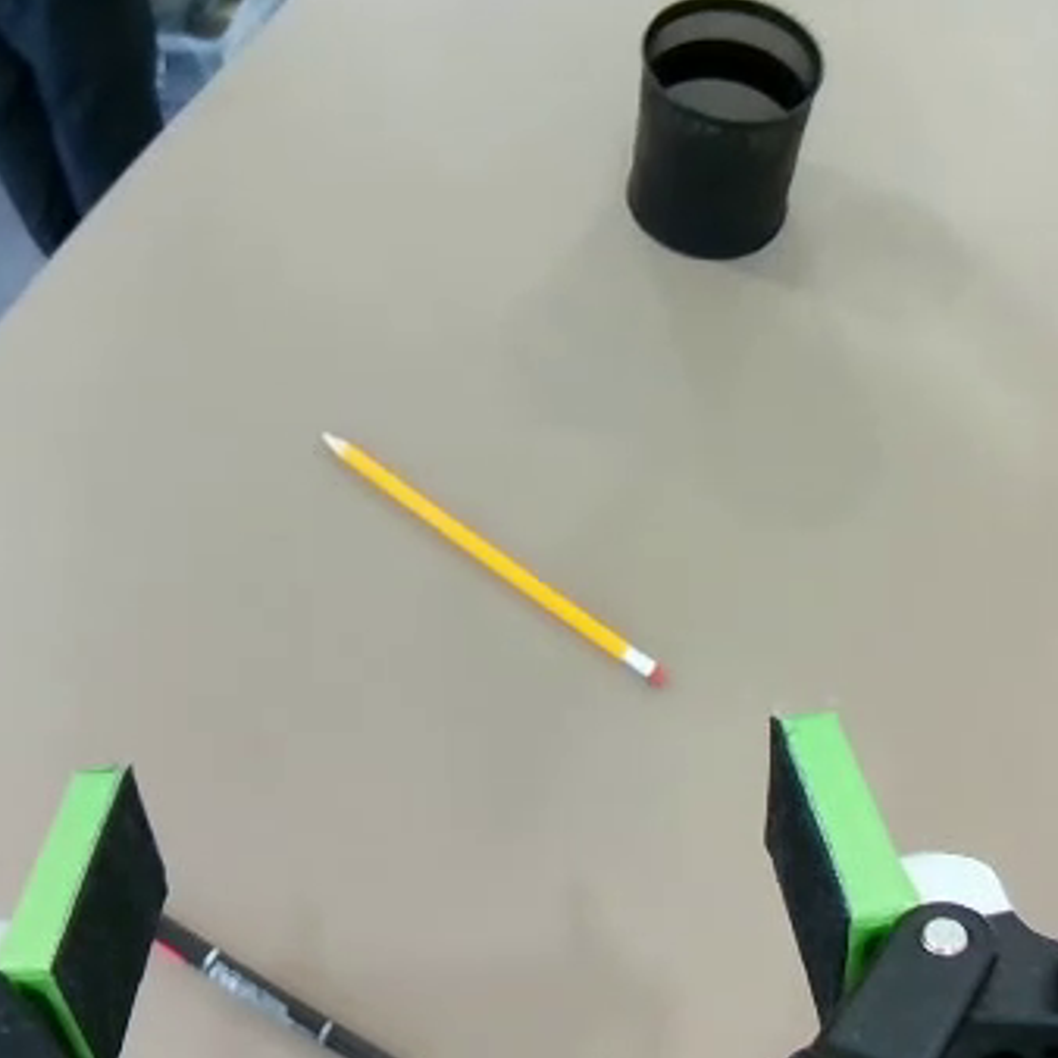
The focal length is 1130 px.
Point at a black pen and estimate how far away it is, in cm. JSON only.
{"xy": [280, 1003], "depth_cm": 39.3}
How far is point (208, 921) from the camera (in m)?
0.419
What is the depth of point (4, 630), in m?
0.481
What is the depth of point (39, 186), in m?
1.352
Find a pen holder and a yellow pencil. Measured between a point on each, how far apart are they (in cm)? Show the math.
Pen holder: at (727, 126), depth ≈ 45.8 cm
Yellow pencil: at (493, 555), depth ≈ 47.6 cm
Offset in the image plane ≈ 20.7 cm
Depth offset = 47.6 − 45.8 = 1.8 cm
Total distance = √(offset in the image plane² + depth offset²) = √(20.7² + 1.8²) = 20.8 cm
